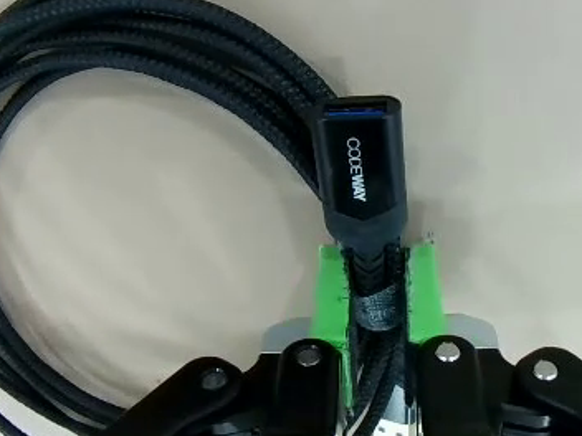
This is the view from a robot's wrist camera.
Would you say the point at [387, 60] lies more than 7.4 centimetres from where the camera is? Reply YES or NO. YES
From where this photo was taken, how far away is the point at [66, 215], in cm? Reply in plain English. Somewhere near 16.2 centimetres.
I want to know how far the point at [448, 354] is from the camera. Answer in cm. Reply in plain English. Around 10.8 centimetres.
